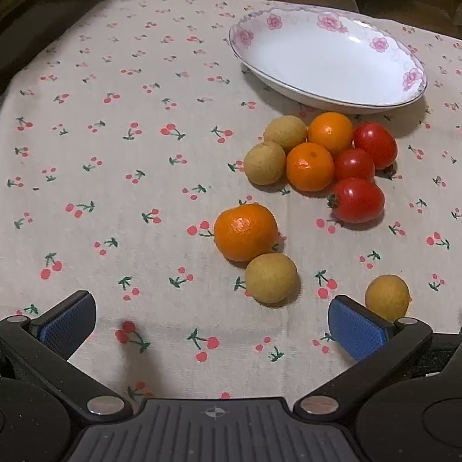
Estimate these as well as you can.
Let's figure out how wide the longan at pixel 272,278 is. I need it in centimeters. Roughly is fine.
Looks like 3 centimeters.
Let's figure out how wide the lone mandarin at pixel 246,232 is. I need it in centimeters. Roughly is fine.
Looks like 4 centimeters.
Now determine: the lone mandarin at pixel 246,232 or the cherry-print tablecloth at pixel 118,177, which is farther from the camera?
The cherry-print tablecloth, I'd say.
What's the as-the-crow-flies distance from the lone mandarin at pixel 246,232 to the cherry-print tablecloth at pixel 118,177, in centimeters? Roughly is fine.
The distance is about 11 centimeters.
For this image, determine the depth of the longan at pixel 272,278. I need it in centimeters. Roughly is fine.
The camera is 18 centimeters from the longan at pixel 272,278.
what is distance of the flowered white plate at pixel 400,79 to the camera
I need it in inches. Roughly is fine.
It's about 12 inches away.
